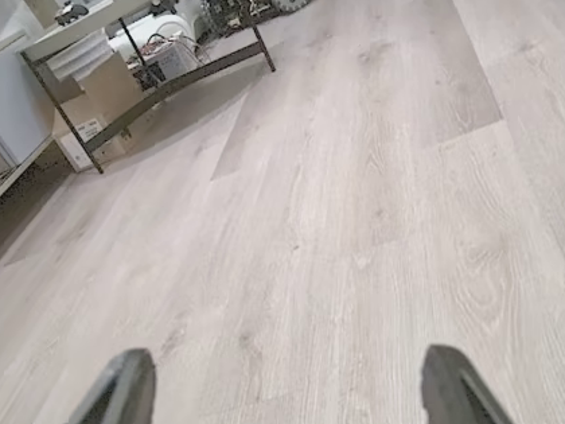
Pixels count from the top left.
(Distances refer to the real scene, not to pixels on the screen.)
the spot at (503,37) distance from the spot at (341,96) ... 0.45 m
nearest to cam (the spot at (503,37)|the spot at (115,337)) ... the spot at (115,337)
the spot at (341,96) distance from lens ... 1.89 m
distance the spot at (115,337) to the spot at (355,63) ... 1.18 m
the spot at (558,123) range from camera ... 1.21 m
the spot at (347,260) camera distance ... 1.15 m
